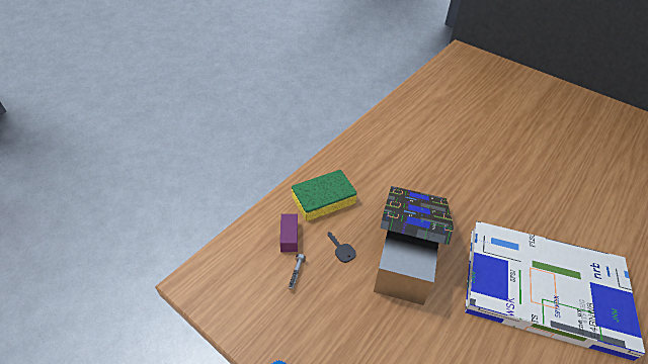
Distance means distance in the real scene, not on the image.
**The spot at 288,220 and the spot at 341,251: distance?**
9 cm.

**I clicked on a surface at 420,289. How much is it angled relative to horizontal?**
90 deg.

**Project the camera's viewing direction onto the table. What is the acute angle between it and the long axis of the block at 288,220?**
4 deg.

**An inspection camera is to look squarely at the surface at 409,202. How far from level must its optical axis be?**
56 deg.

